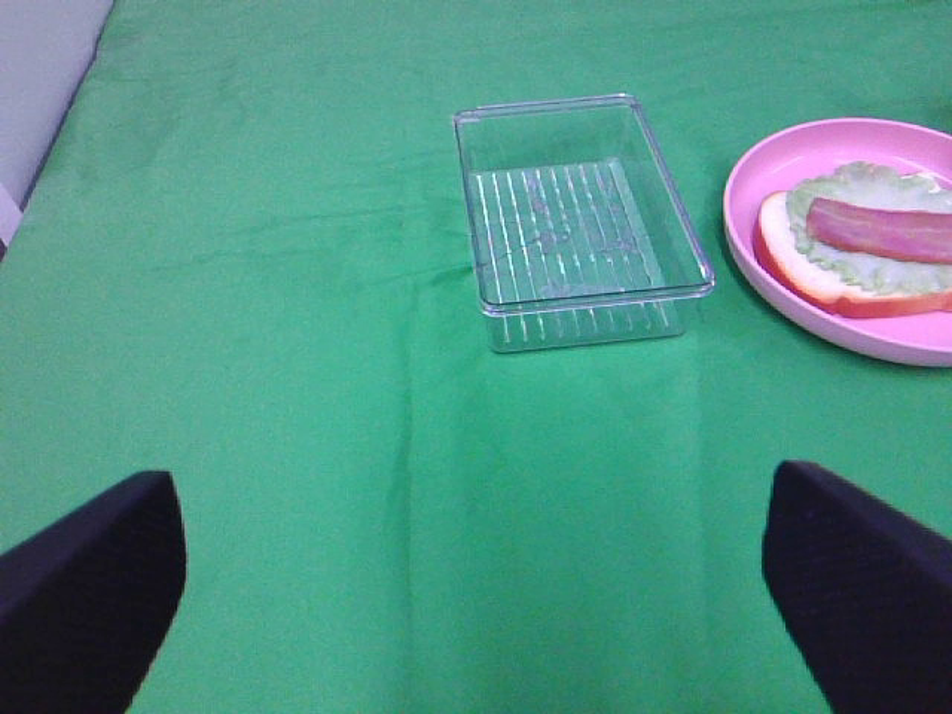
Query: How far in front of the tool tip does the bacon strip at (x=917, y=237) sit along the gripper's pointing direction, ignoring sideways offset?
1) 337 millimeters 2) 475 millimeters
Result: 1) 337 millimeters
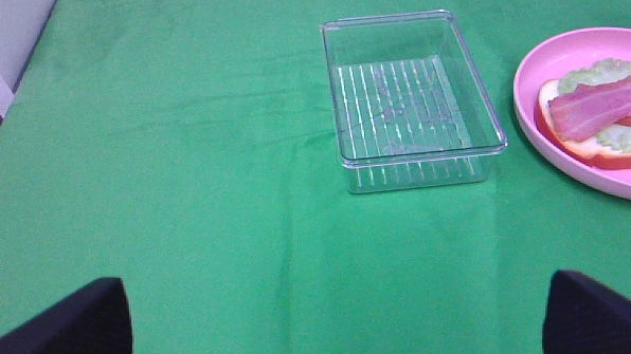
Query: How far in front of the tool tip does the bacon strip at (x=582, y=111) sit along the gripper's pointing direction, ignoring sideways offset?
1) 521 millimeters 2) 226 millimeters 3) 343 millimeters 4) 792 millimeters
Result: 3) 343 millimeters
